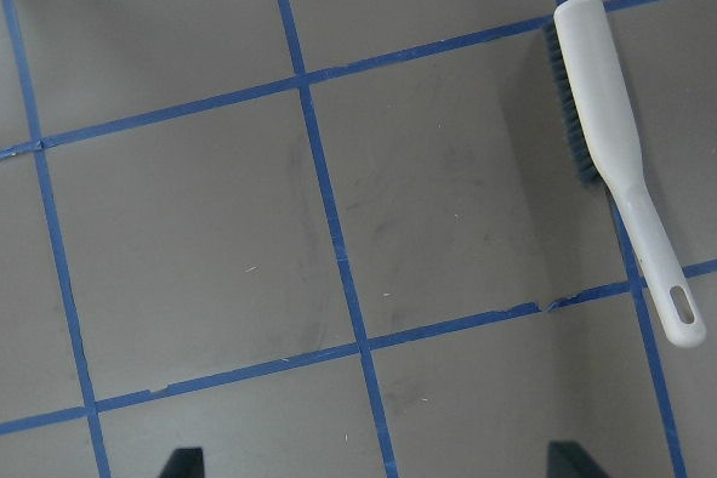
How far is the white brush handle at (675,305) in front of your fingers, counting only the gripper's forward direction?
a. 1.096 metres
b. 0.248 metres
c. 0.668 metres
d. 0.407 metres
b.
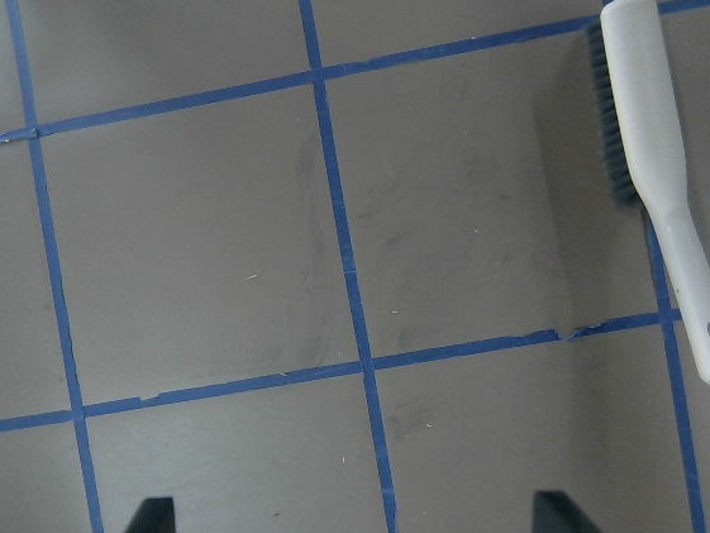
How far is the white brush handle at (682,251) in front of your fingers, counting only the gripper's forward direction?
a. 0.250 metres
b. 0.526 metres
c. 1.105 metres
a.
